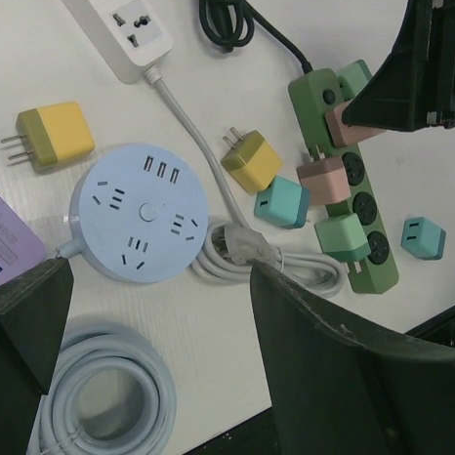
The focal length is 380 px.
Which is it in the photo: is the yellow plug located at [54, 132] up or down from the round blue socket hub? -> up
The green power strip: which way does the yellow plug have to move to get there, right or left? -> right
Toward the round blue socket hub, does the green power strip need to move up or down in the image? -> down
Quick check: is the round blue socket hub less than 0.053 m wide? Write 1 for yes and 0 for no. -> 0
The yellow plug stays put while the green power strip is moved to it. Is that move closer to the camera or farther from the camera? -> closer
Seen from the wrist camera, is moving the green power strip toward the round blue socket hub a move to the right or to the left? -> left
